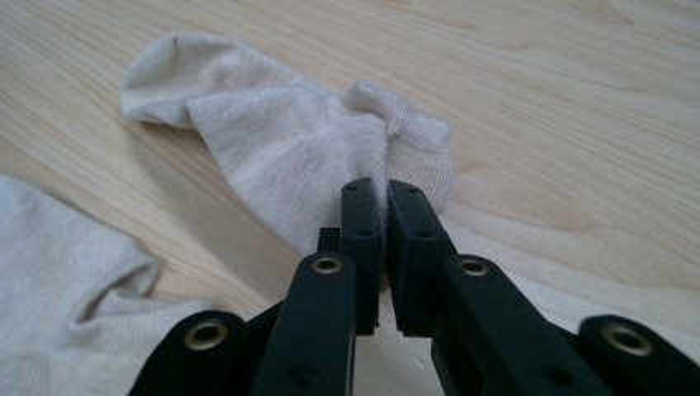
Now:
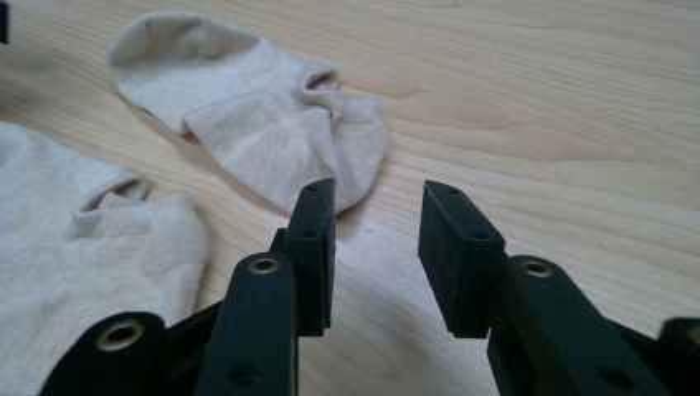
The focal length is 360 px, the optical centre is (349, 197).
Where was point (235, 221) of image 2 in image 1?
hidden
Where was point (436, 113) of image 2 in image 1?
[502, 199]
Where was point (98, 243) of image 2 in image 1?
[95, 361]
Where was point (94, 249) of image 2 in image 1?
[91, 370]
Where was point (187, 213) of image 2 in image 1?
hidden
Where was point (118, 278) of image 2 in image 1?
out of view
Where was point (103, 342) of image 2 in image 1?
on the gripper
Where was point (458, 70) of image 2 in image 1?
[527, 140]
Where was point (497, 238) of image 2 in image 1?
on the gripper
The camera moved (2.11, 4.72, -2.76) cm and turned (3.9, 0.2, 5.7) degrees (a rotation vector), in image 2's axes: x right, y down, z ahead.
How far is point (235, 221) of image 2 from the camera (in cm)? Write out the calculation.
Match in image 1: hidden, so can't triangulate
Depth ≈ 14.7 cm
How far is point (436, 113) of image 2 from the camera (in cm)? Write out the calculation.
Match in image 1: (502, 199)
Lens distortion: small
Without the rotation = (502, 199) rotated by (-3.9, -0.2, -5.7) degrees = (501, 208)
Disparity in y = 208 − 113 = 95 px
Pixels from centre = 208 − 197 = 11 px
Depth = (focal length × move down − pixels from centre × move ahead) / disparity = (360 × 4.72 − 11 × (-2.76)) / 95 = (1699.2 − (-30.36)) / 95 = 1729.56 / 95 = 18.2 cm
